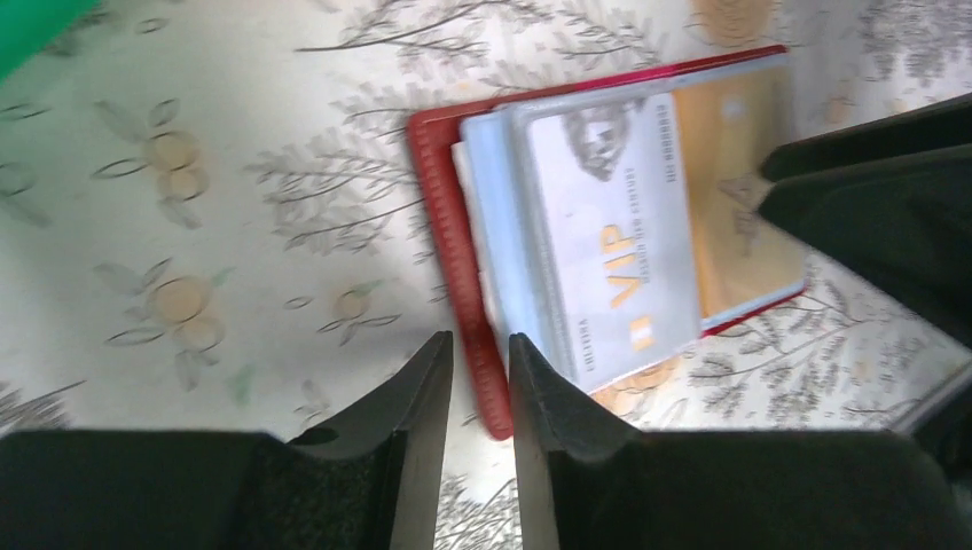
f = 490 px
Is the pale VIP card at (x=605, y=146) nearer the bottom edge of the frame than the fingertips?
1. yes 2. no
2
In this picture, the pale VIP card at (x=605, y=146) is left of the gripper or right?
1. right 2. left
1
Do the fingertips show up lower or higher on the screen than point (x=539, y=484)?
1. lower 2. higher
2
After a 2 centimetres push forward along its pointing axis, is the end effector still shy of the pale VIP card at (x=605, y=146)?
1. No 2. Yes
2
